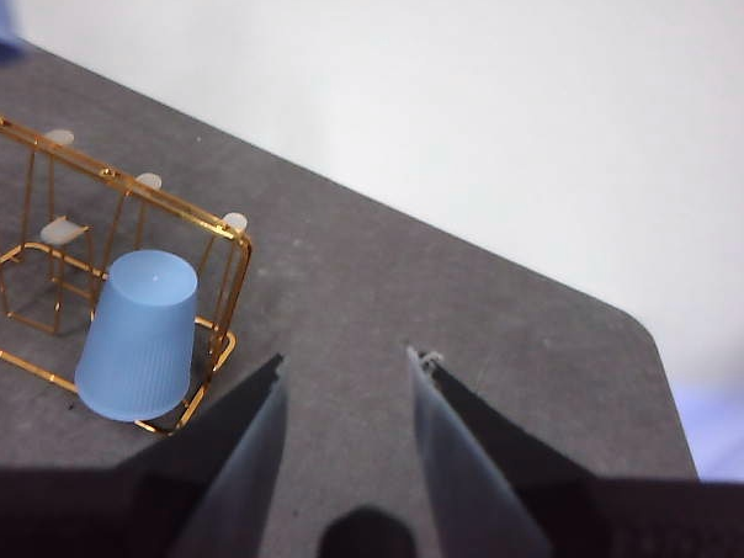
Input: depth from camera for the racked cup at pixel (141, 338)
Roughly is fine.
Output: 0.36m.
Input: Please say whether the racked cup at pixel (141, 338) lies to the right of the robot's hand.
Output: No.
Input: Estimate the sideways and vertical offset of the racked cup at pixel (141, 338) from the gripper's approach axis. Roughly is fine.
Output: Left: 0.14m; down: 0.11m.
